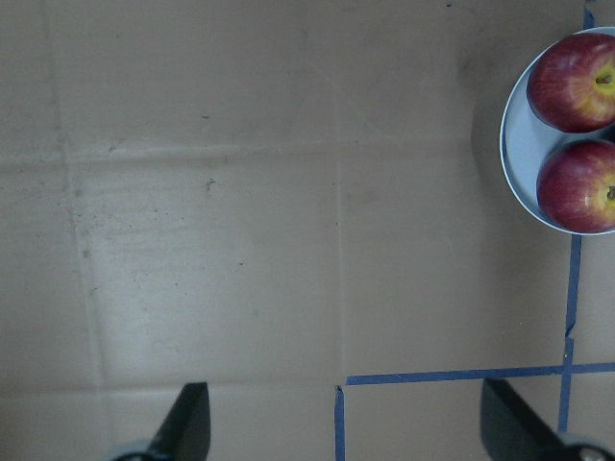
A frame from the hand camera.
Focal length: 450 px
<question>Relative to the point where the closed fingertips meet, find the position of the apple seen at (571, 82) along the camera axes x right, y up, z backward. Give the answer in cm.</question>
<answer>18.7, 17.2, -17.7</answer>
